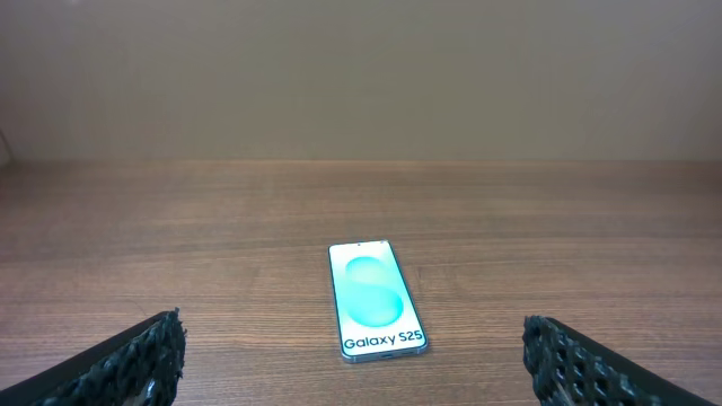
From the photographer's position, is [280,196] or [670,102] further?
[670,102]

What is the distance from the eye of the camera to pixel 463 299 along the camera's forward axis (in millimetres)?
343

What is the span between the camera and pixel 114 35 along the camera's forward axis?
490mm

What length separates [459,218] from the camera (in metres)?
0.47

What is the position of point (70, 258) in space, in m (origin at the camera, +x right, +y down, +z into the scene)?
(-0.307, 0.058, 0.381)

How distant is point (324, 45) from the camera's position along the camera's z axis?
0.51 metres

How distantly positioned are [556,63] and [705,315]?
0.38 meters

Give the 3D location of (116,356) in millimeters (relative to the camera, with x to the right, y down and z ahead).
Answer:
(-48, 30, 70)

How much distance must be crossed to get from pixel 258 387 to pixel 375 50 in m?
0.44

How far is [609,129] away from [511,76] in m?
0.21

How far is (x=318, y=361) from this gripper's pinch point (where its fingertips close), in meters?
0.21

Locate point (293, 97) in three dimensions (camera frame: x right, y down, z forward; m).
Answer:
(-0.102, -0.159, 0.546)

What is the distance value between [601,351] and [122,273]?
0.41 metres

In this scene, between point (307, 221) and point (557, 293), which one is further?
point (307, 221)

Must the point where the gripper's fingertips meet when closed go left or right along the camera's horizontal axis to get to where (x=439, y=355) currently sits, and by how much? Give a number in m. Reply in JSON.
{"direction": "right", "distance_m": 0.062}

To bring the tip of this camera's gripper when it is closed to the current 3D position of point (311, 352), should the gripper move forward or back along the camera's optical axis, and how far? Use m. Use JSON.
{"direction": "forward", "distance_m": 0.195}

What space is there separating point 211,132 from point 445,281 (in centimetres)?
41.9

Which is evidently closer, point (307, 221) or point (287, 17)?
point (307, 221)

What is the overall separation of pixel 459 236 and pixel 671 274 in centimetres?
21.9

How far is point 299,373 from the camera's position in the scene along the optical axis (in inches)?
10.74

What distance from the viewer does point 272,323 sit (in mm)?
314

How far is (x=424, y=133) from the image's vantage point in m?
0.59

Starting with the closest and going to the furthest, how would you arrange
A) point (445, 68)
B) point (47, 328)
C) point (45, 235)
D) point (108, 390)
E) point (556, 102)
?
point (108, 390) < point (47, 328) < point (45, 235) < point (445, 68) < point (556, 102)

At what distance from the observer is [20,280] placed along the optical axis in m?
0.35

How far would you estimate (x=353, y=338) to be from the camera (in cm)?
29.3

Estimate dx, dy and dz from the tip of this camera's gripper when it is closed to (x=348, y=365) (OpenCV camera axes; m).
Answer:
(-0.010, 0.090, 0.184)

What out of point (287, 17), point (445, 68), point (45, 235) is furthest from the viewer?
point (445, 68)
